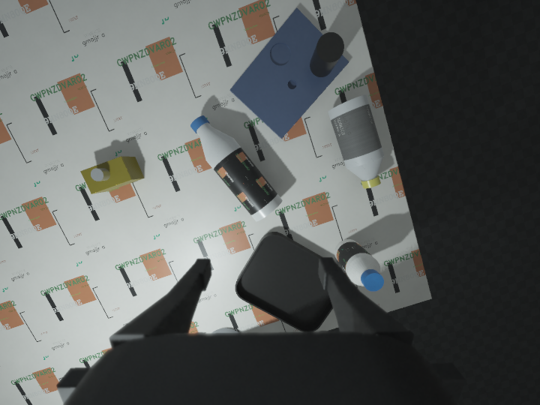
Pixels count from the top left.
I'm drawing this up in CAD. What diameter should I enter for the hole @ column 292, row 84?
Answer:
About 1.6 cm
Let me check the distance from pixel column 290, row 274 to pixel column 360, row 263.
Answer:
About 15.1 cm
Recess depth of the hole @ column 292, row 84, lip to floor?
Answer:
About 0.8 cm
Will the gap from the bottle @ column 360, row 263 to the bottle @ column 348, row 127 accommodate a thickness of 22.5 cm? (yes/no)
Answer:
No
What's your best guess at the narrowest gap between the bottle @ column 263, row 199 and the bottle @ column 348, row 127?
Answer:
About 12.6 cm
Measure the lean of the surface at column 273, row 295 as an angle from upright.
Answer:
About 90 degrees
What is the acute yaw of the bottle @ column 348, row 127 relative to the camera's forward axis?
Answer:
About 23 degrees
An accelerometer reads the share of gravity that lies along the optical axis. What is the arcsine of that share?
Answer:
About 80 degrees
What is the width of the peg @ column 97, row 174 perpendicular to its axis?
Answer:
About 2.1 cm
